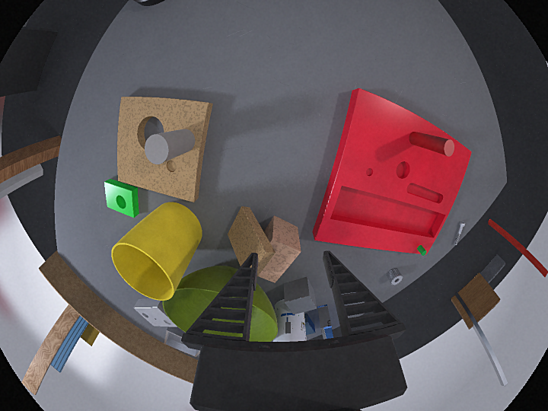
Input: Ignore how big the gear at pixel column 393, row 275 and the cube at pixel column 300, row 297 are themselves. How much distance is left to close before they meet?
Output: 13.5 cm
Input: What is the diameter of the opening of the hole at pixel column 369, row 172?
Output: 0.9 cm
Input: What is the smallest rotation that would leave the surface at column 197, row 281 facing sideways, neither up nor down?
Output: 10°
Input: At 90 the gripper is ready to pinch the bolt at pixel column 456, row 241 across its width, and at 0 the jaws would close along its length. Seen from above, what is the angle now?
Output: 82°
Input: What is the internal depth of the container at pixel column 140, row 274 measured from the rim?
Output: 9.9 cm
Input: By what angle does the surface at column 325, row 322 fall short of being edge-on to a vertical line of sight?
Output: 0°
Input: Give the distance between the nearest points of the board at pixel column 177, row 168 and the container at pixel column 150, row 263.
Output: 1.5 cm
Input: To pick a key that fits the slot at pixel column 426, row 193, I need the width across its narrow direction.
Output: 1.4 cm
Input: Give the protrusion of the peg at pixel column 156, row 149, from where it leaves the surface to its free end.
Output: 5.6 cm
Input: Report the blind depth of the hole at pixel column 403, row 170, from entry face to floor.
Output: 0.7 cm
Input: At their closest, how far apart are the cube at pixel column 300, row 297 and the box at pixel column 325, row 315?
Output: 5.1 cm
